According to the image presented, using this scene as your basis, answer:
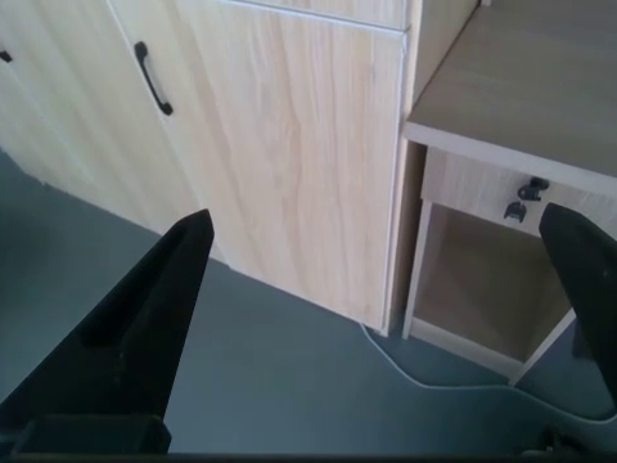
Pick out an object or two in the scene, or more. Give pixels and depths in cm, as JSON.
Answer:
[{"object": "floor", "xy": [271, 373], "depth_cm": 107.4}]

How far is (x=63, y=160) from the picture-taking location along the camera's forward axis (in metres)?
1.206

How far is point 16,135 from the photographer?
122.6cm

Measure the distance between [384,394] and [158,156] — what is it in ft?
2.491

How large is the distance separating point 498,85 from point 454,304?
0.589 metres

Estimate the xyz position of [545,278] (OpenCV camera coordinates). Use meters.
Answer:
(0.592, 0.117, 1.003)

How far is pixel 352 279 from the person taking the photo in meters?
0.881

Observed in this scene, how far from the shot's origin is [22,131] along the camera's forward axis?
1.189 metres

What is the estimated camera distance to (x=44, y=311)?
123.7cm

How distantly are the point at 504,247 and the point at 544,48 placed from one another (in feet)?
1.978

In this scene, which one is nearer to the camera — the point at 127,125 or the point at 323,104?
the point at 323,104

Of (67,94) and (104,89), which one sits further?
(67,94)

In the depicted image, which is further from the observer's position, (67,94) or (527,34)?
(67,94)

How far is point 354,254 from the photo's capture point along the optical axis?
80.4 cm

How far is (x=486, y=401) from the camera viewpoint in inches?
38.49

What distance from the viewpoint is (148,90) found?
738 mm

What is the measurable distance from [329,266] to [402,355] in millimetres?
366

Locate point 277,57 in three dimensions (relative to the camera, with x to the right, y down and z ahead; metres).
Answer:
(-0.040, -0.224, 0.543)
